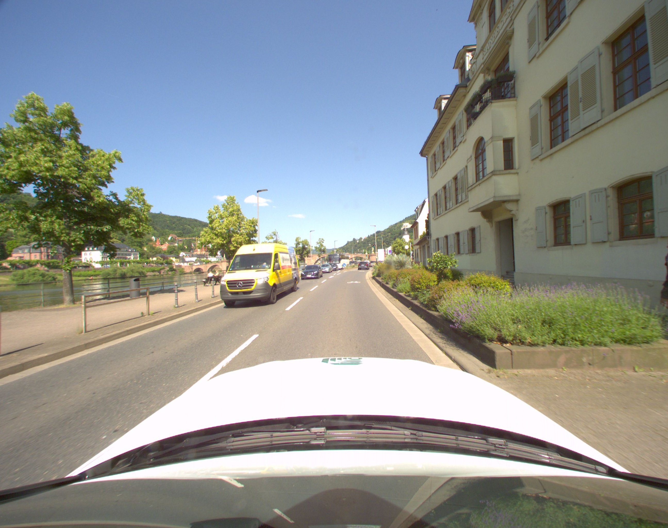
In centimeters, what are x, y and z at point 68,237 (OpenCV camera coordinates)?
(-1123, -104, 1041)

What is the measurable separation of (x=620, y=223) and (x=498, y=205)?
5.21 meters

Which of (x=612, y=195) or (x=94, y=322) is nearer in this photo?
(x=612, y=195)

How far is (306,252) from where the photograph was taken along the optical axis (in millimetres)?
46403

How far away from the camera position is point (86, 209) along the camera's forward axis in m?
10.8

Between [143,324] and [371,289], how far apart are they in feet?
31.7

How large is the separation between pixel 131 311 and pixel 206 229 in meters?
15.0

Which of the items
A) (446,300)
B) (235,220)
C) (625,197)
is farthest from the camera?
(235,220)

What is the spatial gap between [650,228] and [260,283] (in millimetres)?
10955

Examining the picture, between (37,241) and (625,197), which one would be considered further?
(37,241)

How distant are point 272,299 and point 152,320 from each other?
3894 mm

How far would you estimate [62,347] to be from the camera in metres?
4.94

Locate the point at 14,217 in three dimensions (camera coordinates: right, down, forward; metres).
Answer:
(-12.80, -1.74, 9.86)

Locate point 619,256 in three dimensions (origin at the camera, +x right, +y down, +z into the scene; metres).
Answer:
(7.23, -0.16, 6.44)

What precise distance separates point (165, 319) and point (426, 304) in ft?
24.9

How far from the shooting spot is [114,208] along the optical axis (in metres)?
11.5

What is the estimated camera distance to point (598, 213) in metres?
6.90

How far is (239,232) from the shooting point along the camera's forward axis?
76.8 feet

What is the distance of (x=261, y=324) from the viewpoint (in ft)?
21.6

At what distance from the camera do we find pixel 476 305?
4051 millimetres

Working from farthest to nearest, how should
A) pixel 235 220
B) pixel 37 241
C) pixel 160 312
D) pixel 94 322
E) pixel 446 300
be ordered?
pixel 235 220 → pixel 37 241 → pixel 160 312 → pixel 94 322 → pixel 446 300

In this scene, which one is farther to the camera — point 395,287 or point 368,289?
point 368,289

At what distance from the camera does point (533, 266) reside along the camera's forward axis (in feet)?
31.6
